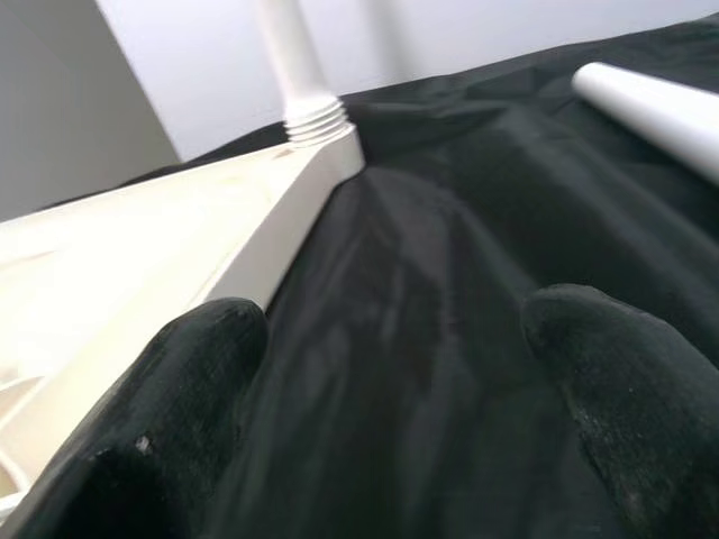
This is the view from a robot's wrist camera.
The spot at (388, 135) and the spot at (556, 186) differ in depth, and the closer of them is the spot at (556, 186).
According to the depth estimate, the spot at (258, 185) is 36.3 cm from the camera.
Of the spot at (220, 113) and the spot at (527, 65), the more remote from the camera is the spot at (220, 113).
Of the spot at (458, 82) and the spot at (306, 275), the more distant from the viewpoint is the spot at (458, 82).
